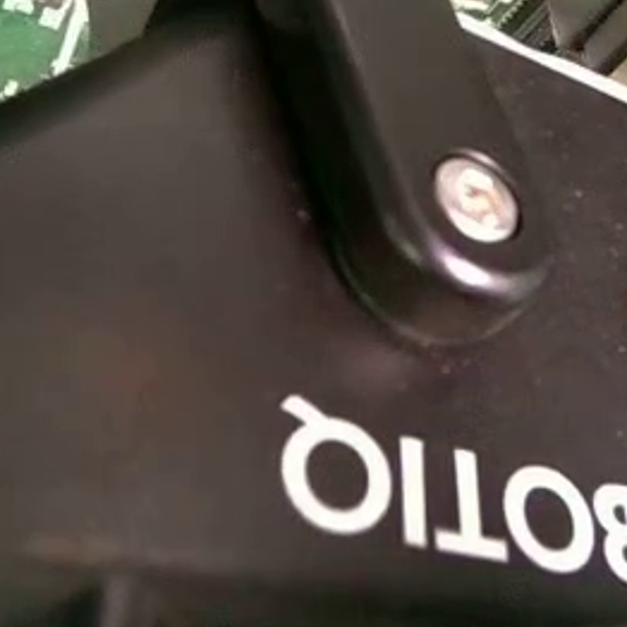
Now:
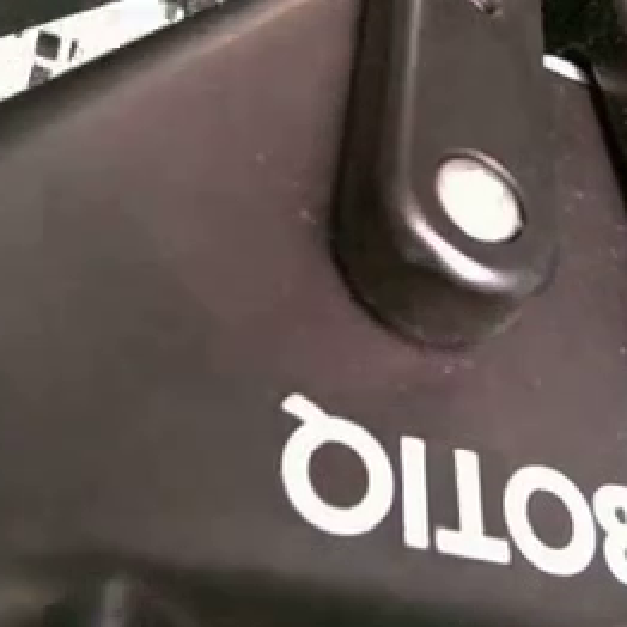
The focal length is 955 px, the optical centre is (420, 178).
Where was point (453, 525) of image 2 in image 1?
moved
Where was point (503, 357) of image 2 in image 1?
moved
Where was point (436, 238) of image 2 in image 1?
moved
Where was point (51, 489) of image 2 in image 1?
on the gripper
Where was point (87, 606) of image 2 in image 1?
on the gripper
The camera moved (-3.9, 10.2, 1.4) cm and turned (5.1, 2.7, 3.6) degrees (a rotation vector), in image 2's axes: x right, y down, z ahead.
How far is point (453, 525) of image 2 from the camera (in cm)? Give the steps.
Match in image 1: it moved, so can't triangulate
Depth by eye ≈ 6.3 cm
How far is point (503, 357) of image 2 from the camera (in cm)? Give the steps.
Match in image 1: it moved, so can't triangulate
Depth by eye ≈ 7.4 cm
